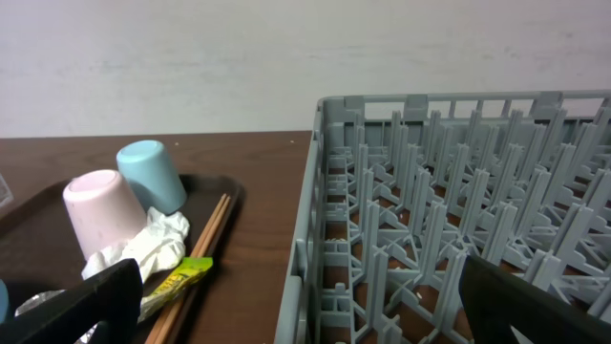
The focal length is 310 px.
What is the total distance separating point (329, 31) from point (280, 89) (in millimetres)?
135

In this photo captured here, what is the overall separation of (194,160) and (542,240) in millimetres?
495

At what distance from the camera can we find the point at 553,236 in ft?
1.04

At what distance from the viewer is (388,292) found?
10.47 inches

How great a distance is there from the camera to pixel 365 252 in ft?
0.90

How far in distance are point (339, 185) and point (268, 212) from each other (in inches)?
3.91

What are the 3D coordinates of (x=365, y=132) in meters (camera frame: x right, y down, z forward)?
(0.098, -0.060, 0.488)

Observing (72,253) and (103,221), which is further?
(72,253)

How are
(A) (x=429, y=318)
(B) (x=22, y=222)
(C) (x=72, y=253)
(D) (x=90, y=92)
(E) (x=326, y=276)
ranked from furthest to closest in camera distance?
(D) (x=90, y=92), (B) (x=22, y=222), (C) (x=72, y=253), (E) (x=326, y=276), (A) (x=429, y=318)

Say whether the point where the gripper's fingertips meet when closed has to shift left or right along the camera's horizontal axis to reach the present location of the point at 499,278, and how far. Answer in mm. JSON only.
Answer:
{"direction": "right", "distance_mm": 49}

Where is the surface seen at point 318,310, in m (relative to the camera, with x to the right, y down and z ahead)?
(0.013, 0.111, 0.247)

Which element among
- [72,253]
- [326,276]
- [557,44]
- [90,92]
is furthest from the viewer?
[90,92]

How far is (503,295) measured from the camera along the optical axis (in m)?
0.07

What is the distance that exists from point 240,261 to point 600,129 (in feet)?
1.60

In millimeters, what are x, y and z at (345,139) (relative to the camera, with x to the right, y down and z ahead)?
(67, -50, 490)

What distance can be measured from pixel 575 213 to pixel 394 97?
280mm

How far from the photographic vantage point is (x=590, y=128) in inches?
14.90

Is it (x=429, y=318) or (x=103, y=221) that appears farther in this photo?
(x=103, y=221)

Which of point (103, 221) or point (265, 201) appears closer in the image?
point (103, 221)

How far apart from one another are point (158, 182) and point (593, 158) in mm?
584

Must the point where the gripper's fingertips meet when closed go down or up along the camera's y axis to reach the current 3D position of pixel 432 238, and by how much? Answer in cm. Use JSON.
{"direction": "down", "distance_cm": 2.1}

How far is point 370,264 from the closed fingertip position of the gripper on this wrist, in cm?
14.2

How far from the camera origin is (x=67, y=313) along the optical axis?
0.205 ft

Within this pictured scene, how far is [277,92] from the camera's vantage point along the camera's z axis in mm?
584

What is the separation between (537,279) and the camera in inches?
9.76

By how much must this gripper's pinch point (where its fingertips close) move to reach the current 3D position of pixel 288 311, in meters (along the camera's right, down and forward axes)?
(-0.007, 0.039, 0.068)

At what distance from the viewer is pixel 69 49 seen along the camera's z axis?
57.1cm
